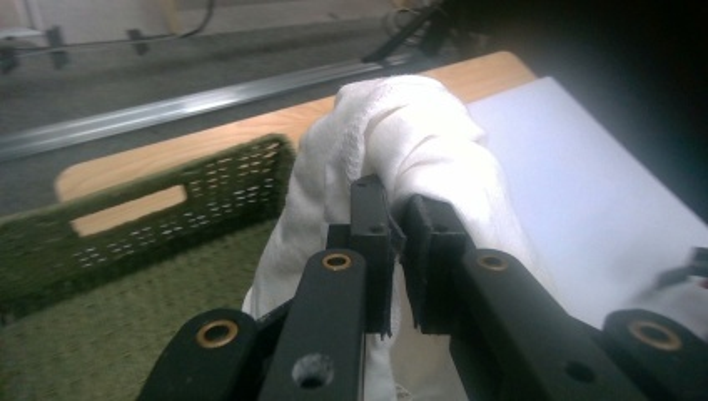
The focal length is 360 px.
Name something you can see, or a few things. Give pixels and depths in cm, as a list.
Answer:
- cloth [399,141]: 11.7 cm

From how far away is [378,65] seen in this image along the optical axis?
1682mm

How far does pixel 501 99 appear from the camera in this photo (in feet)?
2.04

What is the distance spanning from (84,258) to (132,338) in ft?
0.26

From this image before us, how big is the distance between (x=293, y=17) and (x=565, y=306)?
5.579 feet

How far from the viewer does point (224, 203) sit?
0.35 meters

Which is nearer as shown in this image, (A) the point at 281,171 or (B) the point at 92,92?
(A) the point at 281,171

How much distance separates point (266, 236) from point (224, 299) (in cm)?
7.7

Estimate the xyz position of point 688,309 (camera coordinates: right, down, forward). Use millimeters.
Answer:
(453, 148, 488)

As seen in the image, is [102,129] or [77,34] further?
[77,34]

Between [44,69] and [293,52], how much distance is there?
901 millimetres

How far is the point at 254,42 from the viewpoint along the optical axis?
156.6 centimetres

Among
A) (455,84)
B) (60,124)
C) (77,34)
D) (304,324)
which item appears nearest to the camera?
(304,324)

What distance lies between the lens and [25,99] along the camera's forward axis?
3.879 ft

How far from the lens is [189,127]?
128.3 cm

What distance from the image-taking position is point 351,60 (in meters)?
1.66

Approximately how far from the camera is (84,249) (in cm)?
29.3

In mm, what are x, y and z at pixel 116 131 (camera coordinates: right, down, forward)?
(-791, -231, 1196)
